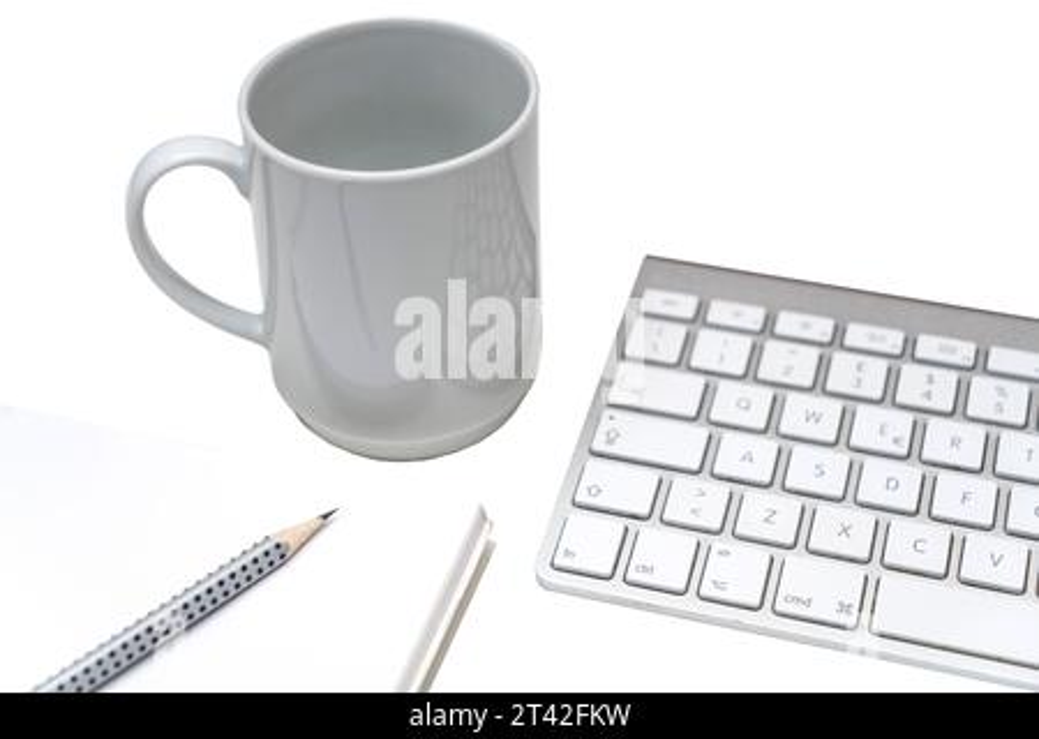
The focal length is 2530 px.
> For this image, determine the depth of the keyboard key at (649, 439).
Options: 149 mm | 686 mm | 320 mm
686 mm
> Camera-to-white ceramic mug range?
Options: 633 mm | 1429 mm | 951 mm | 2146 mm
633 mm
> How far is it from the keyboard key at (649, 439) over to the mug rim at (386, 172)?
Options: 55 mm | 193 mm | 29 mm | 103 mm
103 mm
